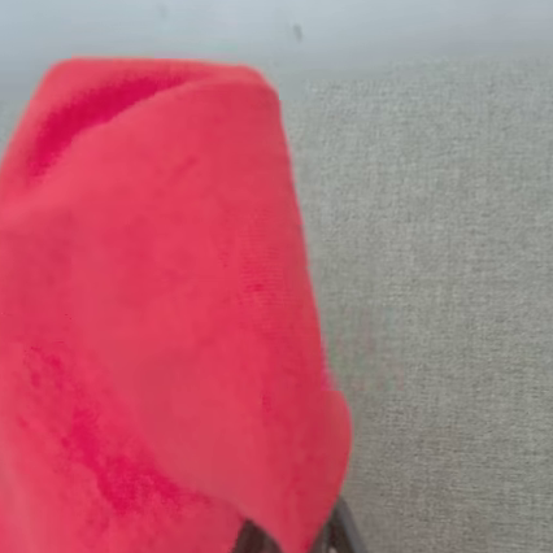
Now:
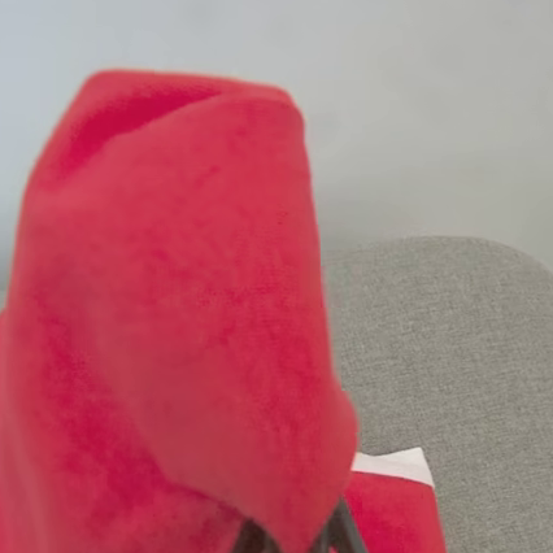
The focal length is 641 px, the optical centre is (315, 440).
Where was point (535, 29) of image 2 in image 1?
out of view
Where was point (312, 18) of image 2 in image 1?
out of view
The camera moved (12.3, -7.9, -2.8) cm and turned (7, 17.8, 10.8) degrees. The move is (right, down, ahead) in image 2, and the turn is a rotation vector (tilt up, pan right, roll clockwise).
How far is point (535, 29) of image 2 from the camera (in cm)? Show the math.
Same point in image 1: out of view, so can't triangulate
Estimated depth ≈ 33.4 cm
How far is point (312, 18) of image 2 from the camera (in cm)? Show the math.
Same point in image 1: out of view, so can't triangulate
Estimated depth ≈ 31.3 cm
